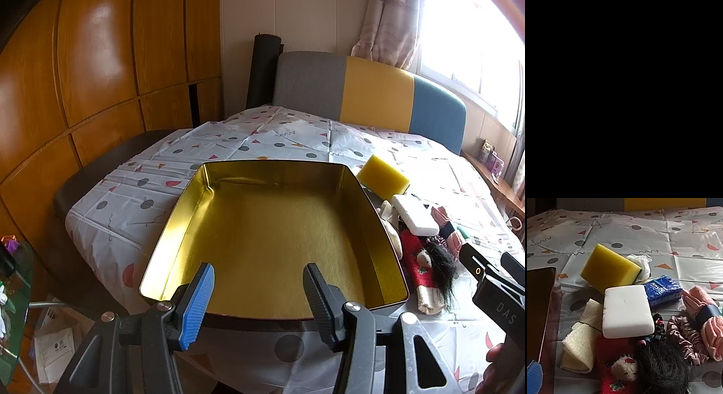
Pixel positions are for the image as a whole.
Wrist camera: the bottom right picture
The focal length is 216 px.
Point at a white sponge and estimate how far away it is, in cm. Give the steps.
Location: (627, 312)
Edges: (603, 314), (650, 309)
Size in the image = √((650 − 603)² + (314 − 309)²) = 47 px
Physical size ≈ 5.7 cm
Distance from the camera = focal length × physical size ÷ size in the image = 216 × 5.7 ÷ 47 = 26.2 cm
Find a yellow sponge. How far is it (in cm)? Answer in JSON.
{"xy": [610, 264], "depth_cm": 34.6}
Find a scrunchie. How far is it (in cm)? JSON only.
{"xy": [683, 340], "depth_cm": 27.0}
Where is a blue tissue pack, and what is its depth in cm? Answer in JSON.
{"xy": [663, 291], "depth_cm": 33.7}
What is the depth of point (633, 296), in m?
0.28
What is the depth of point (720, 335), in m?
0.24
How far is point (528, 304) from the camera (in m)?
0.35
